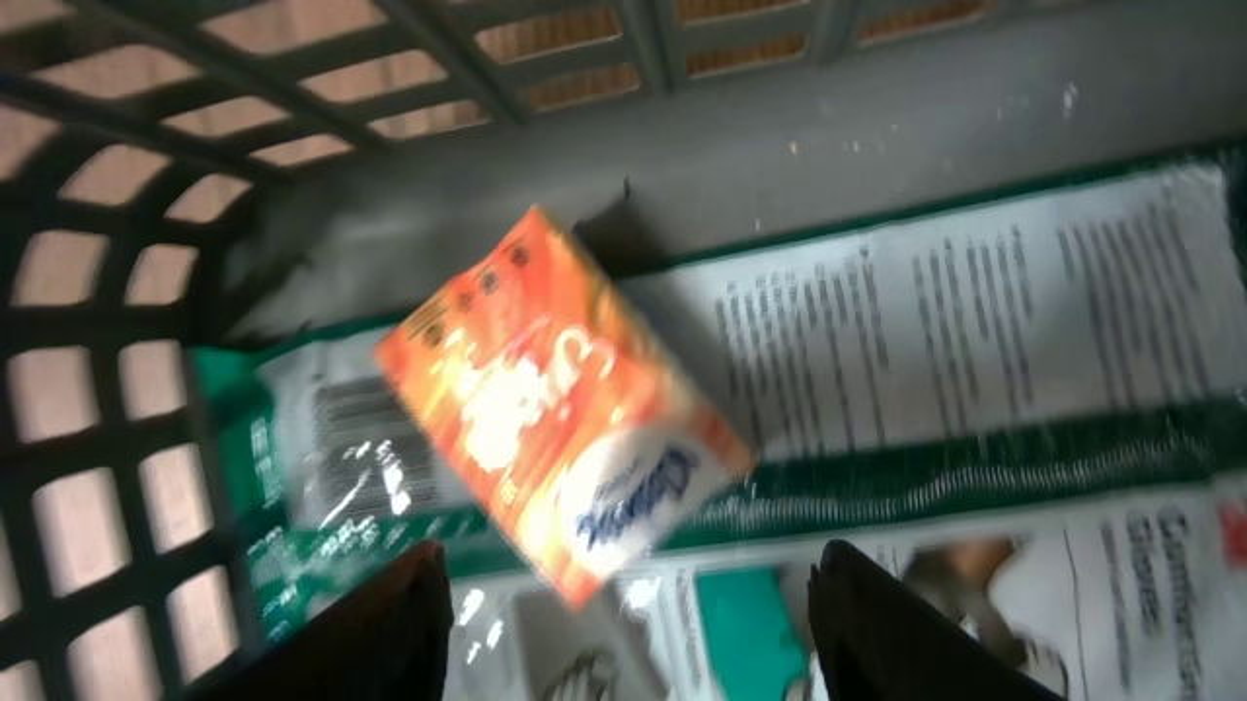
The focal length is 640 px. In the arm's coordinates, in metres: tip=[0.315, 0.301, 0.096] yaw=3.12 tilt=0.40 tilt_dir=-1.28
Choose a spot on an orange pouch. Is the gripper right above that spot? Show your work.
Orange pouch: pixel (581, 437)
Where the gripper would land: (644, 503)
Offset right in the picture: about -0.013 m
Offset up in the picture: about 0.013 m
Picture right, in the arm's axes = (cos(yaw), sin(yaw)) = (cos(3.12), sin(3.12)) = (-1.000, 0.022)
Picture up, in the arm's axes = (-sin(yaw), cos(yaw)) = (-0.022, -1.000)
Move = offset right * picture right + offset up * picture up = -0.013 * (-1.000, 0.022) + 0.013 * (-0.022, -1.000) = (0.013, -0.013) m
Goal = tip + move = (0.315, 0.301) + (0.013, -0.013) = (0.328, 0.288) m
Distance to move = sqrt(0.013^2 + (-0.013)^2) = 0.018 m
Lined up (within 0.02 m)? 0.018 < 0.02, so yes
